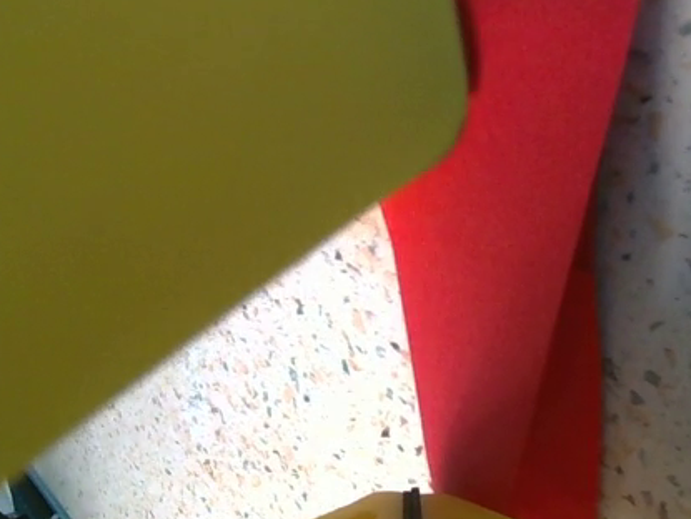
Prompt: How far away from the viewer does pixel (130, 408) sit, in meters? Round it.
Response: 0.25 m from the camera.

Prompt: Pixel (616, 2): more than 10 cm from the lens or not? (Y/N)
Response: N.

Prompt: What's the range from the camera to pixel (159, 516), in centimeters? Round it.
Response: I'd estimate 25 cm.

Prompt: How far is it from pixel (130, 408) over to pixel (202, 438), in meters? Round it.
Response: That's roughly 0.06 m.

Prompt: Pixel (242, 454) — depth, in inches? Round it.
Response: About 7 in from the camera.

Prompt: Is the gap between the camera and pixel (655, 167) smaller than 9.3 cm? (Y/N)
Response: Y.

